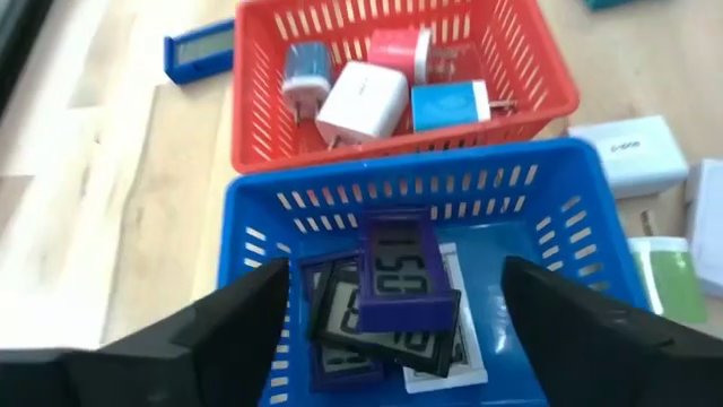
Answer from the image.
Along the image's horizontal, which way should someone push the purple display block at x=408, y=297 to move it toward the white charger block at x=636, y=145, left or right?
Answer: right
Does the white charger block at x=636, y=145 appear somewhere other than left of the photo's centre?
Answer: yes
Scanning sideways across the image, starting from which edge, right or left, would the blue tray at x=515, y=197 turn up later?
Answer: left
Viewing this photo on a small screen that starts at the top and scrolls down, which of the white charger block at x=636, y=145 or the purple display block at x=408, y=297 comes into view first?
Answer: the white charger block
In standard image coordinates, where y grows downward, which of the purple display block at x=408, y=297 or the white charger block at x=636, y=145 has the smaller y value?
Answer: the white charger block
